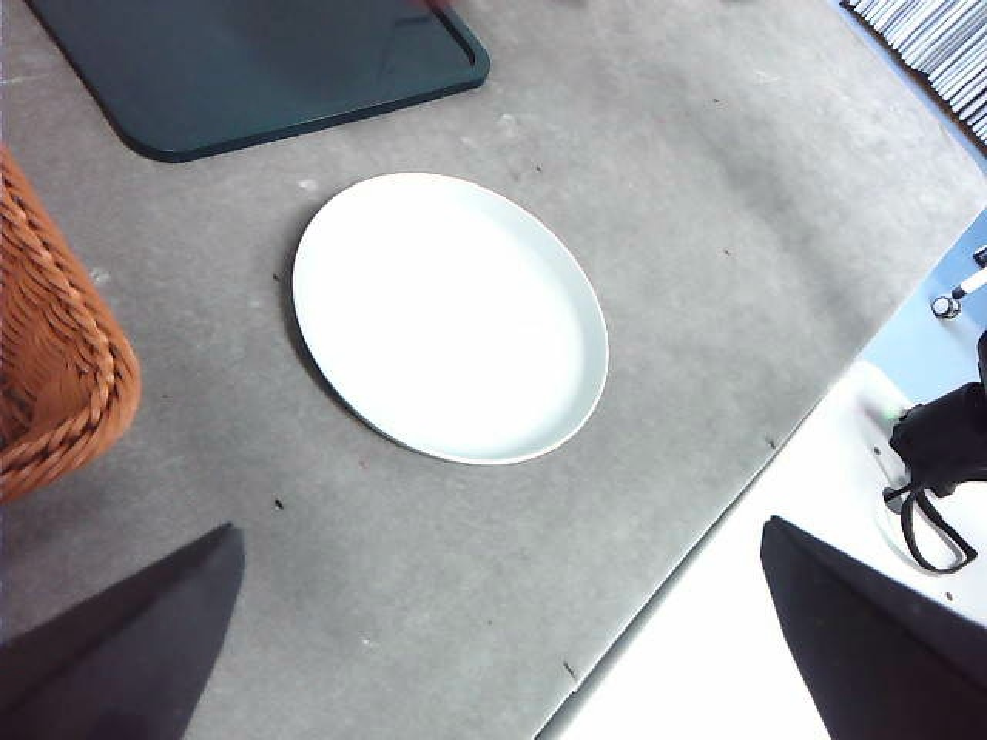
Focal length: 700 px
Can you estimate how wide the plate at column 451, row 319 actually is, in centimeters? about 19 centimeters
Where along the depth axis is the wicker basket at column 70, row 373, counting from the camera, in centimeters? about 26 centimeters
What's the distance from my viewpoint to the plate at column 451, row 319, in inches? about 16 inches
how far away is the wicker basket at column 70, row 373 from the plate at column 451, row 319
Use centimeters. about 20 centimeters
